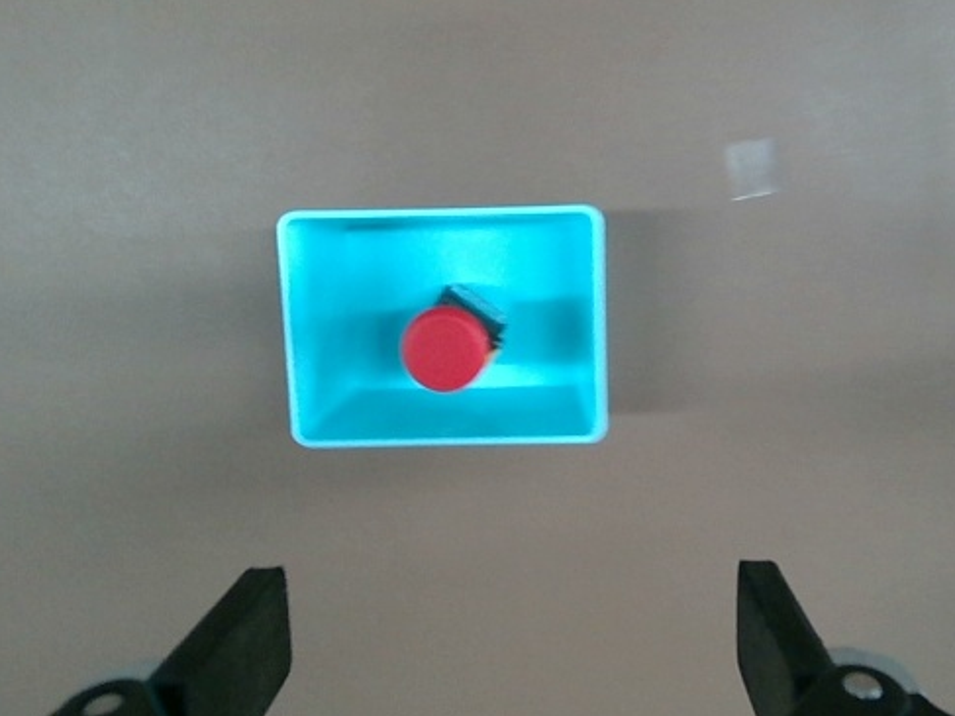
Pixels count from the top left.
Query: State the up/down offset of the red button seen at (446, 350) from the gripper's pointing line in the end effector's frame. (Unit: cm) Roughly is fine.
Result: Nudge it 2 centimetres up.
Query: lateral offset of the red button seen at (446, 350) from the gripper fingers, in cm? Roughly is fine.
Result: 4 centimetres to the left, roughly.
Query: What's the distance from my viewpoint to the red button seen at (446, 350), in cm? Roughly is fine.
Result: Maybe 33 centimetres.
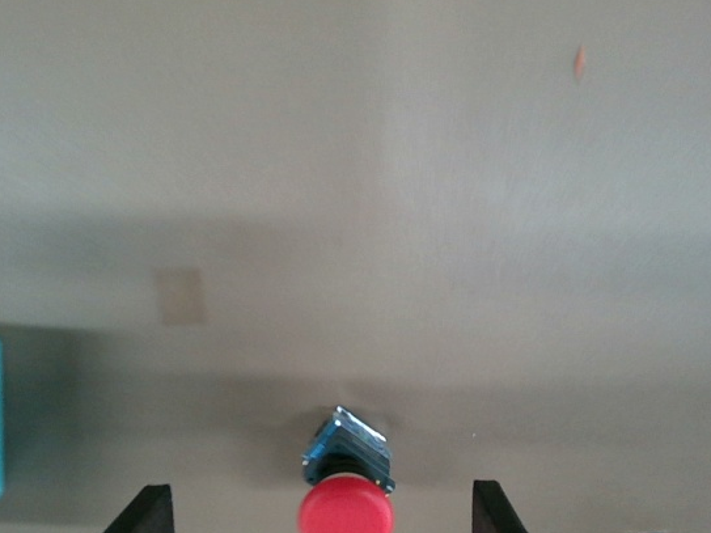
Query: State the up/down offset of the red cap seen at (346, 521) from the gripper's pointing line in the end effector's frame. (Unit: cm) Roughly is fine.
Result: Nudge it 3 centimetres down.
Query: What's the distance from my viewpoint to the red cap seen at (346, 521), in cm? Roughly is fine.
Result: Maybe 20 centimetres.
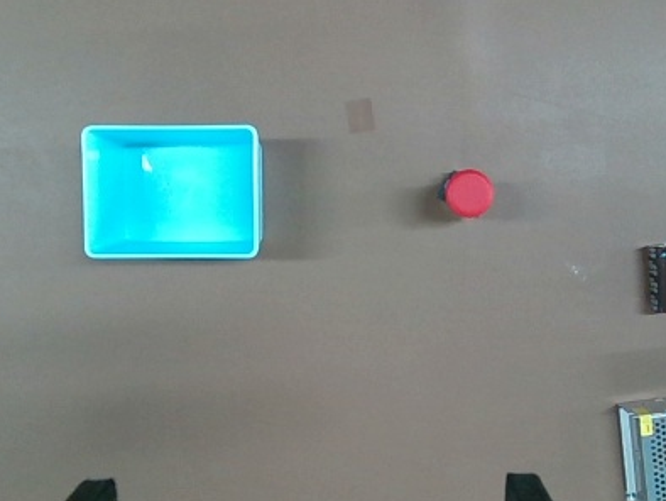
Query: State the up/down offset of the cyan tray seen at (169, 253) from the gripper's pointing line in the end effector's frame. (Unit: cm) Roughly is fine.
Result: Nudge it 2 centimetres up.
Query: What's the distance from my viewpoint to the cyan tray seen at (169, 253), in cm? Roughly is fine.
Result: Maybe 56 centimetres.
